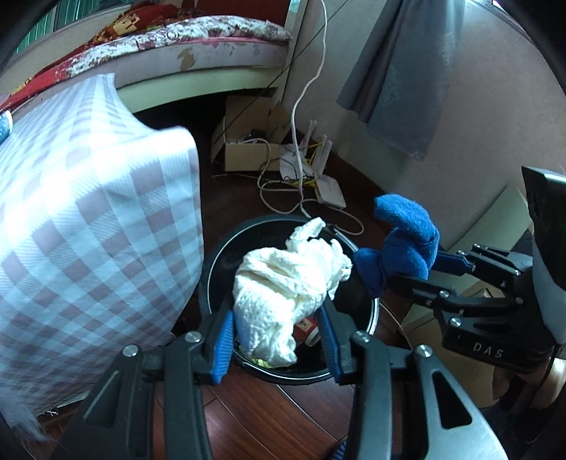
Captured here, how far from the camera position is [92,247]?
8.0 cm

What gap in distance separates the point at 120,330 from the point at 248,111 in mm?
899

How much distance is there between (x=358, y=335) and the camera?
2.92 inches

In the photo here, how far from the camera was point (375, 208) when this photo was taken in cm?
13.4

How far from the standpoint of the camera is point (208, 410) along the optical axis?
325mm

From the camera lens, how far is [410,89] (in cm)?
34.1

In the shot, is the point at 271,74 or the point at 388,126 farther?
the point at 271,74

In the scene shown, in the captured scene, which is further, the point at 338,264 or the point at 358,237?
the point at 358,237

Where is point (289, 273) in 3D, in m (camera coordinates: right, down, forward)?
(0.006, 0.015, 0.100)

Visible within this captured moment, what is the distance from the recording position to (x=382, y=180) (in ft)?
2.32

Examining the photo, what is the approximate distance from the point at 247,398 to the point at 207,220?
1.570 ft

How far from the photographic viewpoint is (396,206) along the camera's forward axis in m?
0.13

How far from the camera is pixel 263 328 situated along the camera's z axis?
0.290 ft

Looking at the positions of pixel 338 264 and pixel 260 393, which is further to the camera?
pixel 260 393

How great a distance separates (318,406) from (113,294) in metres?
0.45

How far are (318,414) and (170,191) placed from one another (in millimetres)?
494

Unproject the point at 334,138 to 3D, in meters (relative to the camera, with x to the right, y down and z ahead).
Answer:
(0.232, -0.411, 0.777)

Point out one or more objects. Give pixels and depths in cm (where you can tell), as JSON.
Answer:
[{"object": "crumpled white paper wad", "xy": [287, 287], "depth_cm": 9.6}, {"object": "round black trash bin", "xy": [219, 262], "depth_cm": 28.4}, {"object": "checked lilac cloth", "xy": [88, 219]}, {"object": "grey curtain", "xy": [403, 71]}]
